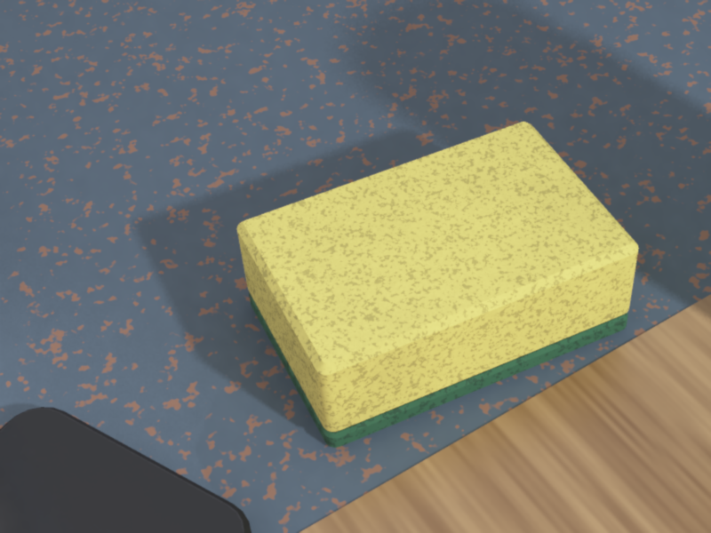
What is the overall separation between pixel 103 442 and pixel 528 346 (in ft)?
0.37

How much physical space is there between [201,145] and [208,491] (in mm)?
141

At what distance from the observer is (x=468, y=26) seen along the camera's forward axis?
44.7 cm

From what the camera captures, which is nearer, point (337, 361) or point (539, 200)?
point (337, 361)

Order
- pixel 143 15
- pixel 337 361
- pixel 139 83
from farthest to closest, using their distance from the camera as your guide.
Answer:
pixel 143 15, pixel 139 83, pixel 337 361

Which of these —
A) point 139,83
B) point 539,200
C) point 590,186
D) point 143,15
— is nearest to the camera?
point 539,200

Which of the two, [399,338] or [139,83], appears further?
[139,83]

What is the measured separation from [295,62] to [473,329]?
161 mm

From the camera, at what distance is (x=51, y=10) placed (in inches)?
18.49

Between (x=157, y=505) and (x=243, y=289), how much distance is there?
81 millimetres

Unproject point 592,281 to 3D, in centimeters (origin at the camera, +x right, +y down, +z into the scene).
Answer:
(6.2, 0.4, 32.3)

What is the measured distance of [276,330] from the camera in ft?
1.10

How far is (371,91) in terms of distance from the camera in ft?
1.39

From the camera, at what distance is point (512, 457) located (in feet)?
1.04

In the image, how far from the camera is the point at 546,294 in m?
0.32

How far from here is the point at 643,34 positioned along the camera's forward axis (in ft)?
1.44

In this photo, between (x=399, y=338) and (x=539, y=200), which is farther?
(x=539, y=200)

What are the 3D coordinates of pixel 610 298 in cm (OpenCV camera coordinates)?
(6.8, 0.8, 33.1)

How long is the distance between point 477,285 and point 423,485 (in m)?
0.05

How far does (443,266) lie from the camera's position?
32.1 cm

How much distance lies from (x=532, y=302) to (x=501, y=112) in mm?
114

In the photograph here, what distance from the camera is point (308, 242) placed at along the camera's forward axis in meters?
0.33

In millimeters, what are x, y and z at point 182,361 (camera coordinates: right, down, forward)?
(-49, 27, 348)
